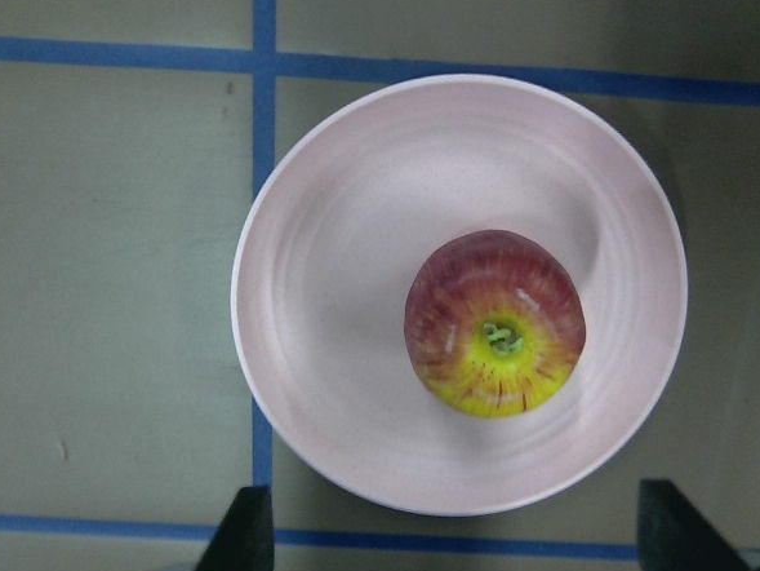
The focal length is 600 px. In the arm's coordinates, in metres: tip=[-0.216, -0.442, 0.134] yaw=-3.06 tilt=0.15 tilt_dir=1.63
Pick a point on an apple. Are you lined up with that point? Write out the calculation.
Apple: pixel (493, 324)
Going straight down, the gripper lands at: (436, 391)
Gap right in the image ≈ 0.021 m
Gap up in the image ≈ 0.026 m
Image right, in the arm's axes = (cos(yaw), sin(yaw)) = (cos(-3.06), sin(-3.06)) = (-0.997, -0.082)
Image up, in the arm's axes = (-sin(yaw), cos(yaw)) = (0.082, -0.997)
Move = gap right · image right + gap up · image up = 0.021 · (-0.997, -0.082) + 0.026 · (0.082, -0.997) = (-0.019, -0.028) m
New position = tip + move = (-0.216, -0.442) + (-0.019, -0.028) = (-0.235, -0.470) m
Length of the move = √((-0.019)² + (-0.028)²) = 0.034 m
Lined up (within 0.02 m)? 0.034 ≥ 0.02, so no
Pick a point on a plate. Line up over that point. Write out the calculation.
Plate: pixel (439, 158)
Going straight down, the gripper lands at: (436, 391)
Gap right in the image ≈ 0.005 m
Gap up in the image ≈ 0.083 m
Image right, in the arm's axes = (cos(yaw), sin(yaw)) = (cos(-3.06), sin(-3.06)) = (-0.997, -0.082)
Image up, in the arm's axes = (-sin(yaw), cos(yaw)) = (0.082, -0.997)
Move = gap right · image right + gap up · image up = 0.005 · (-0.997, -0.082) + 0.083 · (0.082, -0.997) = (0.002, -0.083) m
New position = tip + move = (-0.216, -0.442) + (0.002, -0.083) = (-0.214, -0.525) m
Length of the move = √(0.002² + (-0.083)²) = 0.083 m
Lined up before moving (within 0.02 m)? 0.083 ≥ 0.02, so no
